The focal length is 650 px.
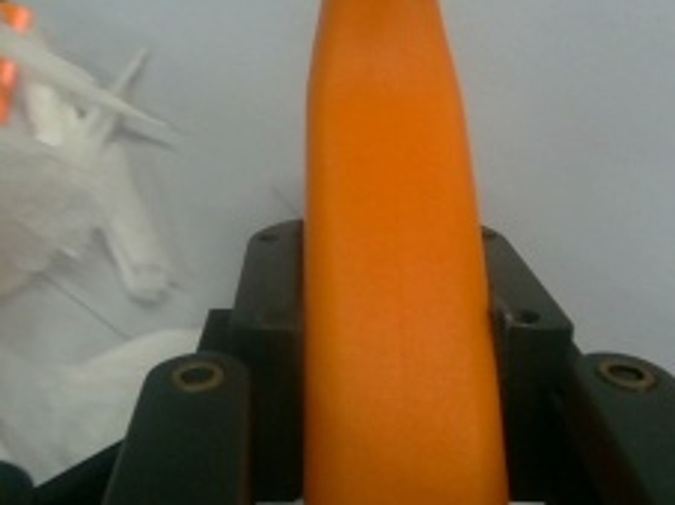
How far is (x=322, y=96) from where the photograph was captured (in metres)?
0.09

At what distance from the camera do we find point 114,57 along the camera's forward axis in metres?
0.19

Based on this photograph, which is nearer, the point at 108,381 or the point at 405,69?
the point at 405,69

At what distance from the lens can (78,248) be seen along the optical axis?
0.16 m

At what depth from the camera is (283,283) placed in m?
0.09

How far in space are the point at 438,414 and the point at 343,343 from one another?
0.01 metres

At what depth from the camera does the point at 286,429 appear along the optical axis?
79mm

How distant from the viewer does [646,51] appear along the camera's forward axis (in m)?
0.19

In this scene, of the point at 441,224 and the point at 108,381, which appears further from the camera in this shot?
the point at 108,381

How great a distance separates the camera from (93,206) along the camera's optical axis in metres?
0.17

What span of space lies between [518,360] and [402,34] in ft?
0.16

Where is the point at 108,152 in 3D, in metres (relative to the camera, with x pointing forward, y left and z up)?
(0.176, 0.064, 0.028)

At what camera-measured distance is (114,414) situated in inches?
5.42

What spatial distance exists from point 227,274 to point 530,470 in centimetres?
9.9

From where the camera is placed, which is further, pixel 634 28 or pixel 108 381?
pixel 634 28

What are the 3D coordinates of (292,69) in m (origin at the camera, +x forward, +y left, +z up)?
(0.190, 0.013, 0.054)

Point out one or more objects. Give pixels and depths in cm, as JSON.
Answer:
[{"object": "orange handle", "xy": [391, 150], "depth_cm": 8.8}]

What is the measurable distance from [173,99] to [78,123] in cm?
2.7
